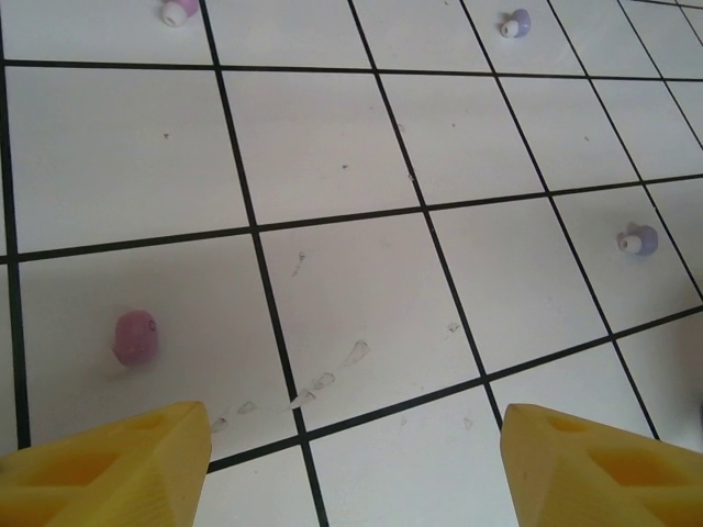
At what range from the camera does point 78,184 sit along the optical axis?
0.638ft

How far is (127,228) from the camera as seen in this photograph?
0.20 meters

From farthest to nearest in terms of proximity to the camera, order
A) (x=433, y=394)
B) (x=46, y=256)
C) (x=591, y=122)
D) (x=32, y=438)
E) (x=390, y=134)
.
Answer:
(x=591, y=122), (x=390, y=134), (x=433, y=394), (x=46, y=256), (x=32, y=438)

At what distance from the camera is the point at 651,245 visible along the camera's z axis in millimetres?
290

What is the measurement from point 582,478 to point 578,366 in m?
0.21

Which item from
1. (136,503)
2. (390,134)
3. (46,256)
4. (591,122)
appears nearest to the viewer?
(136,503)

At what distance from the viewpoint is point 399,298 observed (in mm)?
227

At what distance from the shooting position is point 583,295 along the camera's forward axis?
0.885ft

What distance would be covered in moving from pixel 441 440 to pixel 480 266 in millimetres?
100

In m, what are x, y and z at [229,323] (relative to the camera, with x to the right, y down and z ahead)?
(-0.054, 0.026, 0.195)

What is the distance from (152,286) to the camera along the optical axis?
19.0cm

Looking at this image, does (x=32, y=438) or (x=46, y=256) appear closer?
(x=32, y=438)

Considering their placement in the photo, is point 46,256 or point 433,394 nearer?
point 46,256

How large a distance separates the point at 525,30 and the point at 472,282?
0.747ft

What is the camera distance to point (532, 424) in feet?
0.25

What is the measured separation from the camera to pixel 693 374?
27.6 cm

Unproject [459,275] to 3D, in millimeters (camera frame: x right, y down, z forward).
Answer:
(62, 5, 244)

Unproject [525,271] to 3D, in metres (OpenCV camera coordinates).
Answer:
(0.106, 0.003, 0.261)

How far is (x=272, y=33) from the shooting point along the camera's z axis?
10.35 inches

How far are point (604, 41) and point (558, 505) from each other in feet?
1.46

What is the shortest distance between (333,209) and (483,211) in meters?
0.10

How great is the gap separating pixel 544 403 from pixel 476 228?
0.343 ft

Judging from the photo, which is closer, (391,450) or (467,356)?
(391,450)
